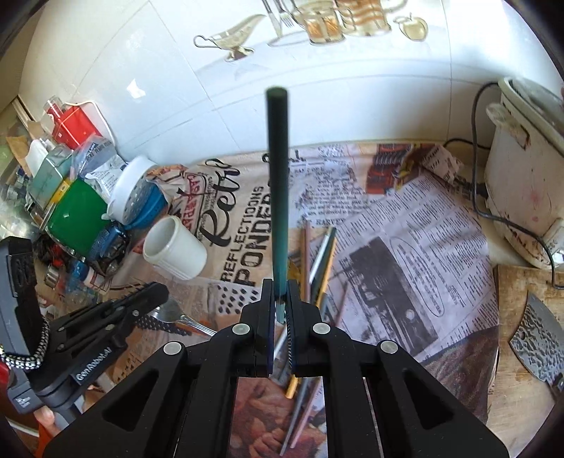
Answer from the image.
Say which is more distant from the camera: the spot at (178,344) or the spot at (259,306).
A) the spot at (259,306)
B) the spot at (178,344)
A) the spot at (259,306)
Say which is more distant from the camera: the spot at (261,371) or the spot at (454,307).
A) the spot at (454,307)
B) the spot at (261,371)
A) the spot at (454,307)
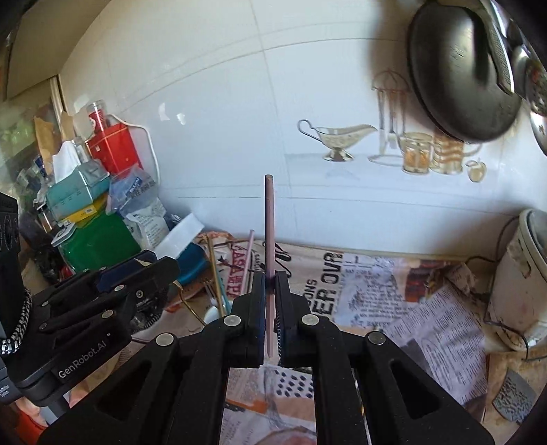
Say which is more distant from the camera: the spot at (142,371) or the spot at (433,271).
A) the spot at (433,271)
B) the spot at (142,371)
A) the spot at (433,271)
